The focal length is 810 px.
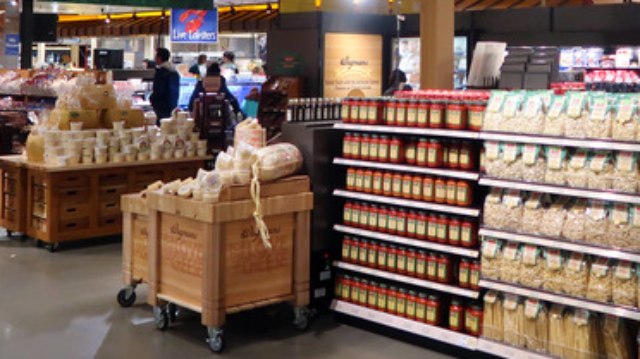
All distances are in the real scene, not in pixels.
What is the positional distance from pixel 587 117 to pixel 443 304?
5.45ft

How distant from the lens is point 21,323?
6.01m

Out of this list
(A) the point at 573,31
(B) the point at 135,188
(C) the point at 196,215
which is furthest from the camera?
(A) the point at 573,31

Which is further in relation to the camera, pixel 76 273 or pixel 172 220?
pixel 76 273

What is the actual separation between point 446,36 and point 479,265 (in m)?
5.00

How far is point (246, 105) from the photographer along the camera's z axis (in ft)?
45.1

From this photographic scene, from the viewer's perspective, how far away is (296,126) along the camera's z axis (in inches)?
238

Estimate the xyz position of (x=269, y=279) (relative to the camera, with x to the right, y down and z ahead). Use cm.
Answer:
(-33, 67, 568)

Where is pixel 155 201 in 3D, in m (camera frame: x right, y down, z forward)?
(-1.13, 0.15, 5.83)

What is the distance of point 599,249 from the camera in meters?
4.35

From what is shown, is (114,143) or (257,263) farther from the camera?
(114,143)

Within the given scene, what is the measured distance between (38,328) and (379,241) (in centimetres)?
241

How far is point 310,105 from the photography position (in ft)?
20.5

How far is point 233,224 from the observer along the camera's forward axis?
5.47m

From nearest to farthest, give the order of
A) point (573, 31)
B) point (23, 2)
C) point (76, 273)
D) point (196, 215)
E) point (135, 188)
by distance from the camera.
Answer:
point (196, 215), point (76, 273), point (135, 188), point (573, 31), point (23, 2)

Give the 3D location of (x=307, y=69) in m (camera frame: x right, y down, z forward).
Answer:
(-0.19, -1.69, 12.36)

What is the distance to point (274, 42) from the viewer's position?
504 inches

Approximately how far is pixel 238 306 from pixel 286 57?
7.58 meters

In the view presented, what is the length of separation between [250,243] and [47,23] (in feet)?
41.9

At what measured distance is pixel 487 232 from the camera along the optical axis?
16.1ft

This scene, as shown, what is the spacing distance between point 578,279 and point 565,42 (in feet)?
26.5

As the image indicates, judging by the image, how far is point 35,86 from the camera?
13.4 m

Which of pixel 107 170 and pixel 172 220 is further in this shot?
pixel 107 170
